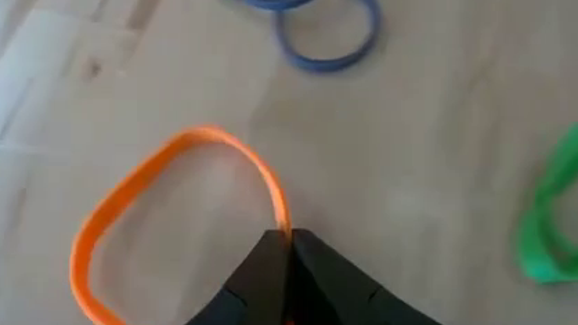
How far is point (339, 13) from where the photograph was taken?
13.6cm

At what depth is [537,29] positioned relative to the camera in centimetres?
13.0

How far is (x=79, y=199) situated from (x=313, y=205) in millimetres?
63

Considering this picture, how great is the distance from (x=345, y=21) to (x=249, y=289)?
3.58 inches

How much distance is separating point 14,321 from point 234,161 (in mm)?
70

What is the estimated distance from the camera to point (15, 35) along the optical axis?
140 mm

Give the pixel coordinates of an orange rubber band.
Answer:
[168, 212]

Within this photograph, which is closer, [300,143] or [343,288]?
[343,288]

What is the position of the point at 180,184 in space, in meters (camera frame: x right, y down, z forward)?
(-0.029, 0.006, 0.118)

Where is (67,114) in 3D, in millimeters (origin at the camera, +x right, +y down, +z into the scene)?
(-66, -14, 128)

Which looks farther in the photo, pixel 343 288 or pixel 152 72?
pixel 152 72

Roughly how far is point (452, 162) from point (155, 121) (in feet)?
0.265

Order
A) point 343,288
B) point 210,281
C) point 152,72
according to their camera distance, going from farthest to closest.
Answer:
point 152,72
point 210,281
point 343,288

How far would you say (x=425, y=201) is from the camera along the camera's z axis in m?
0.114

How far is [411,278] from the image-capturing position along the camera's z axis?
0.352 ft

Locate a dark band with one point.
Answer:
[310,6]

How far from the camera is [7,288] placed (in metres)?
0.110

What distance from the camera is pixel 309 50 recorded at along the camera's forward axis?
0.432ft

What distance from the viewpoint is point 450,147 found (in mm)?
119
